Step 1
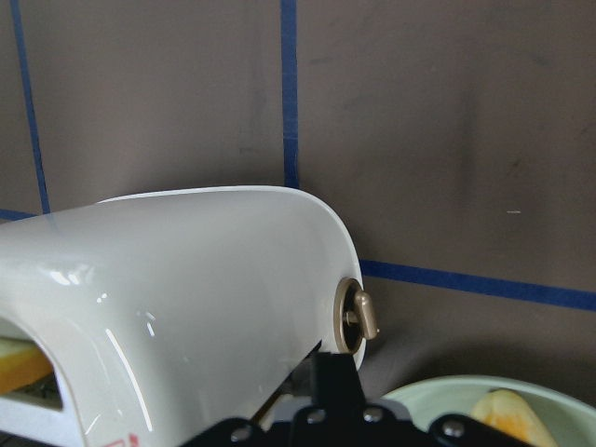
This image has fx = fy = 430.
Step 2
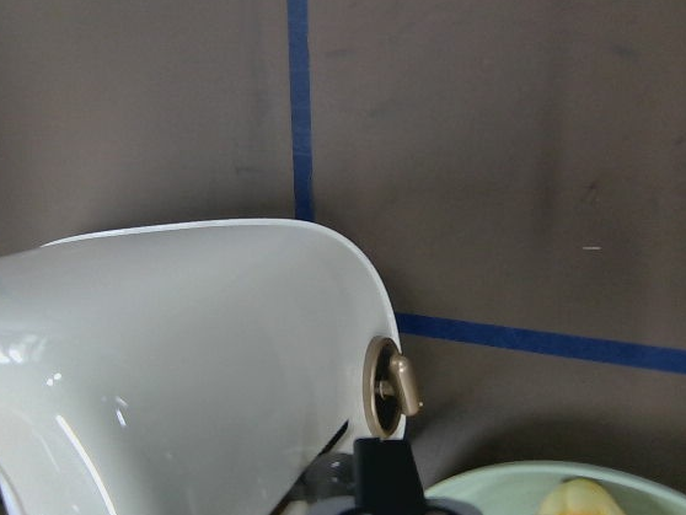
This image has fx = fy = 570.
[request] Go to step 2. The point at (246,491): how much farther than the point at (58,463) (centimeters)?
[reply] 2.2 centimetres
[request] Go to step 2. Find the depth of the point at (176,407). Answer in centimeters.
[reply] 14.0 centimetres
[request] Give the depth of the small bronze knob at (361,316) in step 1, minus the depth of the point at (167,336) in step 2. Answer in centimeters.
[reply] 6.7 centimetres
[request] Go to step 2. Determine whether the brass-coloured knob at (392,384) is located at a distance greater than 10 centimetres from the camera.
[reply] Yes
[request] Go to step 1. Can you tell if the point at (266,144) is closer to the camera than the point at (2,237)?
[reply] No
